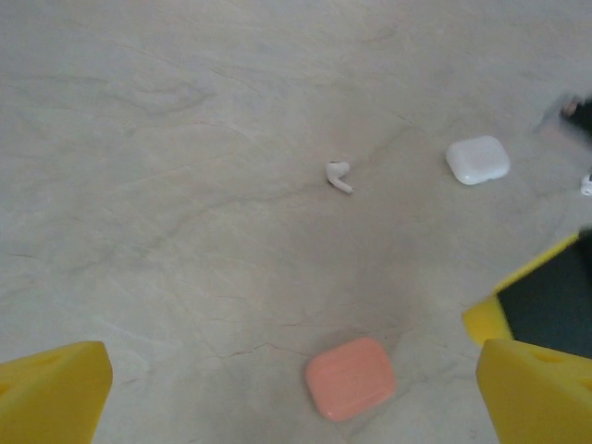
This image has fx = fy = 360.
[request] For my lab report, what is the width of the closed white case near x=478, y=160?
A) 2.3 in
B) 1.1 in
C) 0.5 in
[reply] A)
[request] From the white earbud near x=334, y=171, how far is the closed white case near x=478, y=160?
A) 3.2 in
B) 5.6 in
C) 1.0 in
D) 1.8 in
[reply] B)
